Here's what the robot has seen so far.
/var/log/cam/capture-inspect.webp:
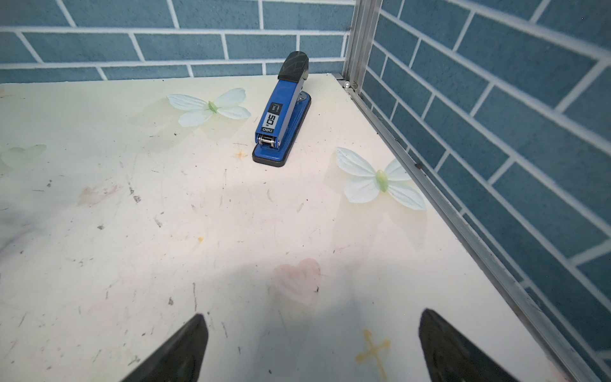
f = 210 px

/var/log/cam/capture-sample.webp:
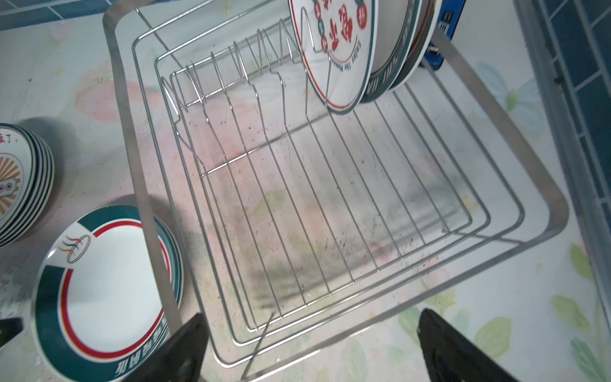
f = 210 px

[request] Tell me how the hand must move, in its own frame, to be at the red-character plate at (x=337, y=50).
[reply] 3.4 centimetres right, 12.0 centimetres up and 22.5 centimetres forward
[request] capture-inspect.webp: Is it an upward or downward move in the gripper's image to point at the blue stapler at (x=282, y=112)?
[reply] up
